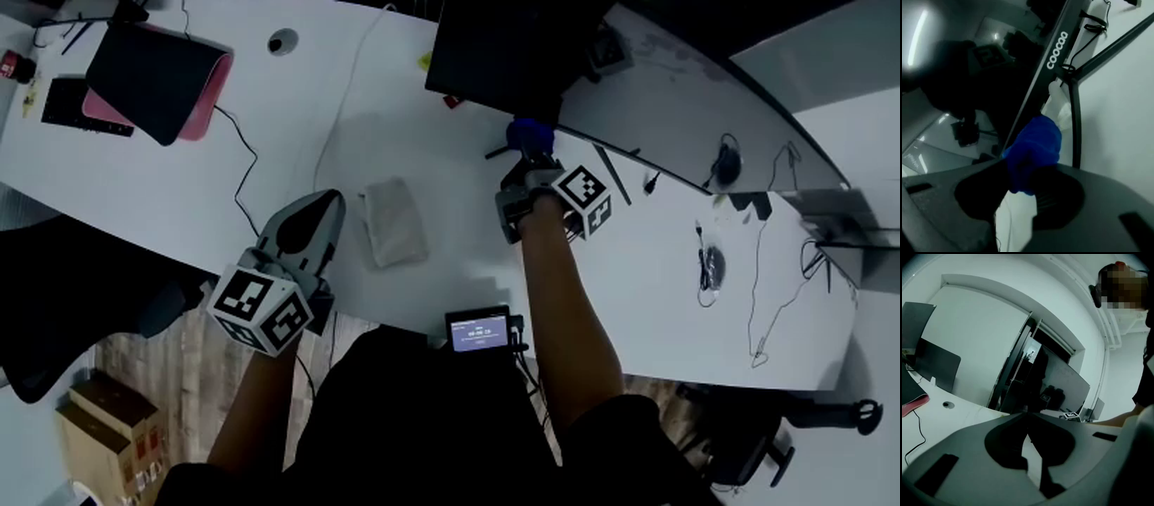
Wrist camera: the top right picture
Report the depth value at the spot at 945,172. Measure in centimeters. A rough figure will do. roughly 6 centimeters
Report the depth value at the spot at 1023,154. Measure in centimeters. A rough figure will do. roughly 9 centimeters
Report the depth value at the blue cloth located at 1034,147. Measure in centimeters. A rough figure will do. roughly 9 centimeters
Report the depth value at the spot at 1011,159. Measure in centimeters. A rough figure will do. roughly 9 centimeters
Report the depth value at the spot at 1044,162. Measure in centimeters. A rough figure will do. roughly 9 centimeters
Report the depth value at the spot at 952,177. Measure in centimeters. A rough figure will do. roughly 5 centimeters
